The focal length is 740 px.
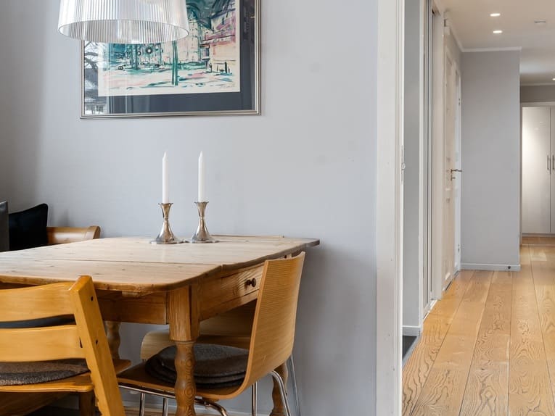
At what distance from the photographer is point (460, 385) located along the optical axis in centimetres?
358

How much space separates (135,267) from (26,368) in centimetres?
38

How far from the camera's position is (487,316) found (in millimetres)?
5293

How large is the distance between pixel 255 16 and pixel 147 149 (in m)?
0.73

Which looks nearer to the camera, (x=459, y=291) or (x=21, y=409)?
(x=21, y=409)

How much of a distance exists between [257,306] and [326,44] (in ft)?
4.29

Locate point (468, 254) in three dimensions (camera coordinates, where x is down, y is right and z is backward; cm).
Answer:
(51, 208, -803)

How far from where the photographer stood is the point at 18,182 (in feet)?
11.0

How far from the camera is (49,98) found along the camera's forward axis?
3296mm

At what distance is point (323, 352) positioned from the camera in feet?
9.59

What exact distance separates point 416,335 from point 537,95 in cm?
710

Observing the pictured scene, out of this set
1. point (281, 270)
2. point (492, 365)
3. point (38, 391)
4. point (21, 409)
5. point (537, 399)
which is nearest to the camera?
point (38, 391)

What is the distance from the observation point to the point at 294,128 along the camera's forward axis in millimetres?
2931

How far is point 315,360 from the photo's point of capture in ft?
9.63

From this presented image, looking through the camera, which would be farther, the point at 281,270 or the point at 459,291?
the point at 459,291

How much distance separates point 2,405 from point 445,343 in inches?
105

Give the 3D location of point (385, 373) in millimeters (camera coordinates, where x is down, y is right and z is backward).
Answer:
(630, 413, -2842)

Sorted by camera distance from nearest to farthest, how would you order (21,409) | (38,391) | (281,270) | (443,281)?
1. (38,391)
2. (281,270)
3. (21,409)
4. (443,281)

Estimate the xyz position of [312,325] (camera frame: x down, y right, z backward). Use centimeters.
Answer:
(46, 14, -293)

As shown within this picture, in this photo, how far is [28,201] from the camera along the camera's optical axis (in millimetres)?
3346

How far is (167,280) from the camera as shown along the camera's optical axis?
67.1 inches

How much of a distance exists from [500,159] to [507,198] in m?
0.43

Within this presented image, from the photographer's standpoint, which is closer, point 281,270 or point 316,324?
point 281,270
